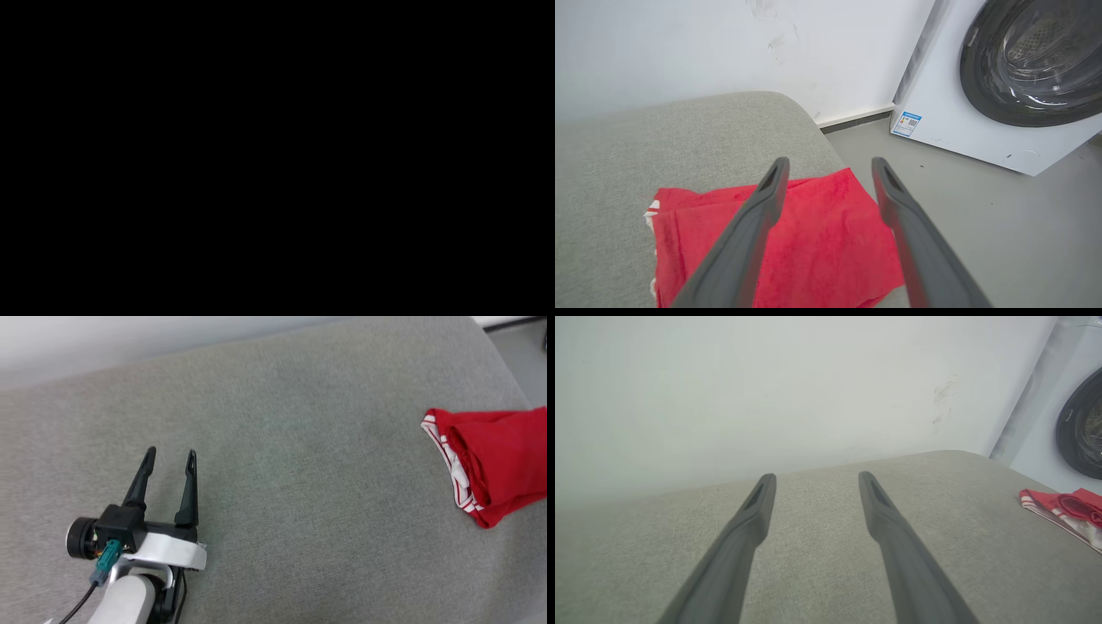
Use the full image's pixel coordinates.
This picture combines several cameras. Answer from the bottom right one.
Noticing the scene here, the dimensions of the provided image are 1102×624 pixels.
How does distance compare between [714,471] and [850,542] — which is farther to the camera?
[714,471]

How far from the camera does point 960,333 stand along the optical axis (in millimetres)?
596

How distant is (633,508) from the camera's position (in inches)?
10.59

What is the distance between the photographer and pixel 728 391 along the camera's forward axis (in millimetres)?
415

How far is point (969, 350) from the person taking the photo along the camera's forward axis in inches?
25.18

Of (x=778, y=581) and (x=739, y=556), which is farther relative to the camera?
(x=778, y=581)

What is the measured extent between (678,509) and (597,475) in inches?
10.71

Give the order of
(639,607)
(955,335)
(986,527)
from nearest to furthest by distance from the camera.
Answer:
1. (639,607)
2. (986,527)
3. (955,335)

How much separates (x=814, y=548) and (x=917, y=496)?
0.188m

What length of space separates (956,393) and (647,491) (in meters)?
0.914

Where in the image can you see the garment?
(1063, 508)

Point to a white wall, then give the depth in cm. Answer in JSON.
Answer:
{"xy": [769, 380], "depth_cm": 43.8}

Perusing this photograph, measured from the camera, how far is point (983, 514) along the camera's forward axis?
298 millimetres

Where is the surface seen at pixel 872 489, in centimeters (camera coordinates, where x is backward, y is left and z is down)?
(-9.0, -1.9, 1.2)

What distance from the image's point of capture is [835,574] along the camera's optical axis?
19.9 centimetres

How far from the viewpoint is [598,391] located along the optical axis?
0.329 meters

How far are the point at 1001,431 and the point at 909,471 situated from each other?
88.6cm

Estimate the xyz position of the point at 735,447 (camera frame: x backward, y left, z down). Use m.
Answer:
(-0.471, 0.207, -0.031)

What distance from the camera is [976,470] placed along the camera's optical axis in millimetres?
436
